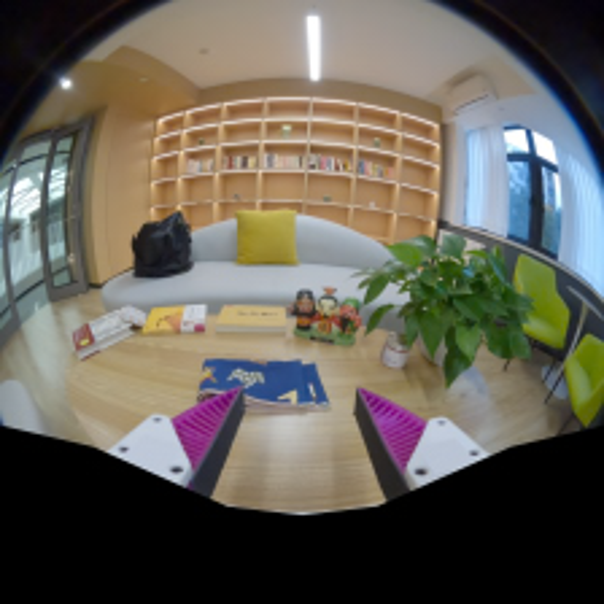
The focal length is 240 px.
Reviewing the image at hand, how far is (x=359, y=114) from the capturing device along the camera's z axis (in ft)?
7.223

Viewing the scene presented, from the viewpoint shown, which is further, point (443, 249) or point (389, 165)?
point (389, 165)

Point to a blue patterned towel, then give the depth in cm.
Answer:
(262,381), 47.0 cm

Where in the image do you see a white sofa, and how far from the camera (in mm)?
(257,270), 1357 mm

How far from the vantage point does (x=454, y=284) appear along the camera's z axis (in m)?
0.433

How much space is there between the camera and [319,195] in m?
2.761

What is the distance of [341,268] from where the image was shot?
1567 mm

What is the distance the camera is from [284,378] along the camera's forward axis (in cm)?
48.3

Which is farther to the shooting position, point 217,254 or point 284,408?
point 217,254

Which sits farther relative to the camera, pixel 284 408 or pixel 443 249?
pixel 443 249

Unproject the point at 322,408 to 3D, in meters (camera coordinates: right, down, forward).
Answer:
(0.038, 0.208, 0.424)

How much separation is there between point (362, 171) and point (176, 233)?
2426mm

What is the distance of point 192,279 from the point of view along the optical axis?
1.164 metres

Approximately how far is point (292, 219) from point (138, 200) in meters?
2.248

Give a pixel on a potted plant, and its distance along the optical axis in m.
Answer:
[454, 292], 0.398 m

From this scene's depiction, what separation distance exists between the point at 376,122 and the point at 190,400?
10.861 feet

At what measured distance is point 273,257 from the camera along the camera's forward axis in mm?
1481

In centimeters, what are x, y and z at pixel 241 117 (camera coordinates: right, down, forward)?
(-77.5, -233.5, 222.3)

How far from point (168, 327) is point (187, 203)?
2.647 m

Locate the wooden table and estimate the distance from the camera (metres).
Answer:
[297,459], 0.315 metres

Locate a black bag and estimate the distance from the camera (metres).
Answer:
(163, 246), 1.085 metres

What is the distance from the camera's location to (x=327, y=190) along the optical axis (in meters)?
2.738
